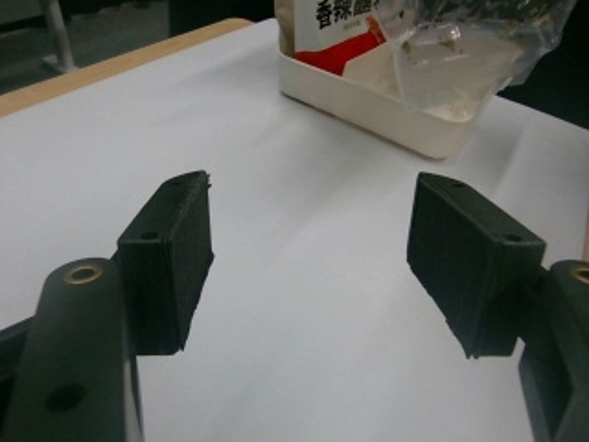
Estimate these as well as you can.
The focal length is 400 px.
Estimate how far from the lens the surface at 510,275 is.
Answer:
around 7.4 cm
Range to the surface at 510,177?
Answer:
around 41.8 cm
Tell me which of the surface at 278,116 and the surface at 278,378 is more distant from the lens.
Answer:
the surface at 278,116
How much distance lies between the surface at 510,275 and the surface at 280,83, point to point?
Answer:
around 42.8 cm
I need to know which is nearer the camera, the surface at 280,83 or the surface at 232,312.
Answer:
the surface at 232,312
